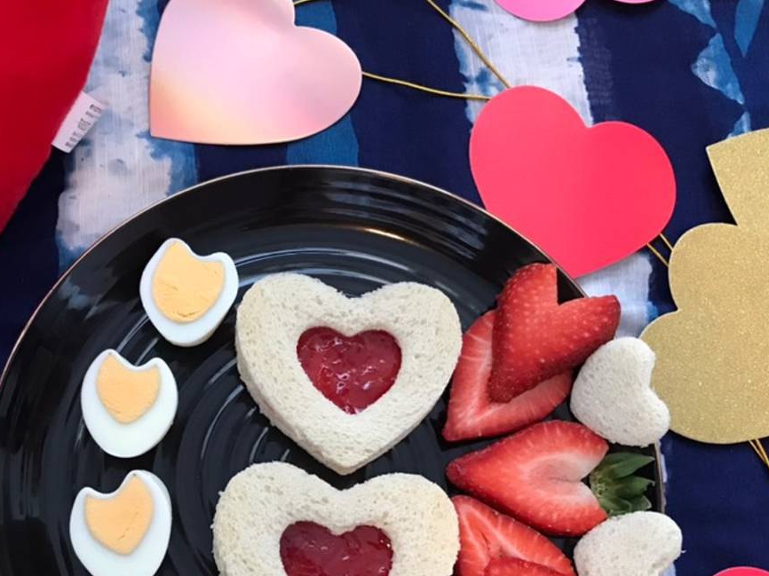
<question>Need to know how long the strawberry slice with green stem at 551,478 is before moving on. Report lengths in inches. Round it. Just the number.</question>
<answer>3</answer>
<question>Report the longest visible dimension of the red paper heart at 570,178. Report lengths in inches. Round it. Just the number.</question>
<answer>3</answer>
